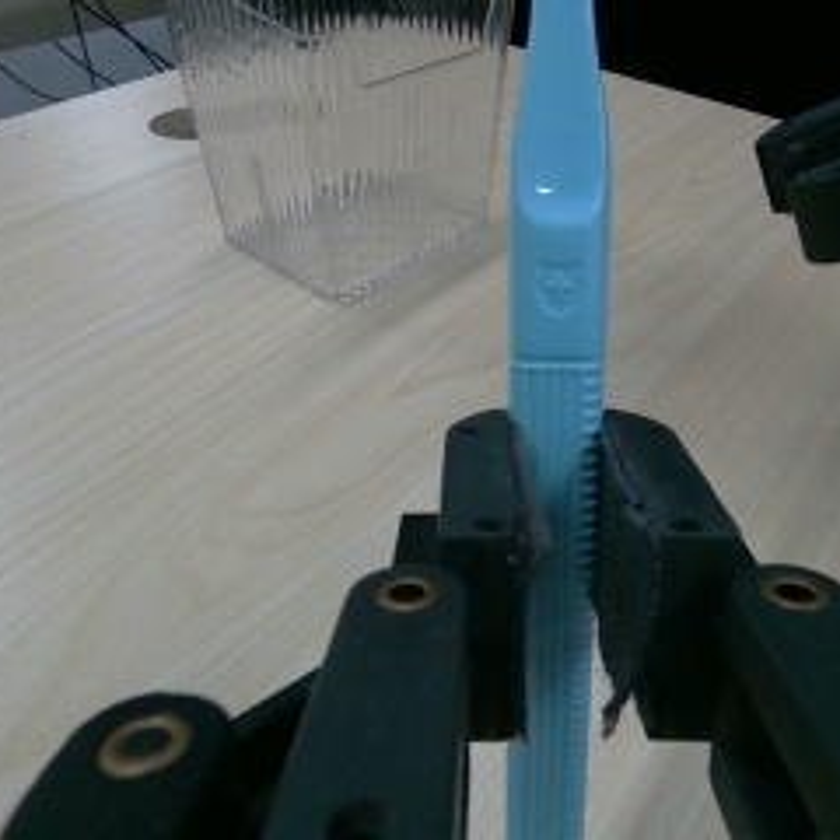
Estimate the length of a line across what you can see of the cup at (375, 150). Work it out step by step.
Actual size: about 12.0 cm
Opposite edges: (204, 150), (495, 150)
Apparent size = 495 - 204 = 291 px
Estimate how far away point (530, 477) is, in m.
0.09
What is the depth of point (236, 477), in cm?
24.2
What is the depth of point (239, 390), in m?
0.27
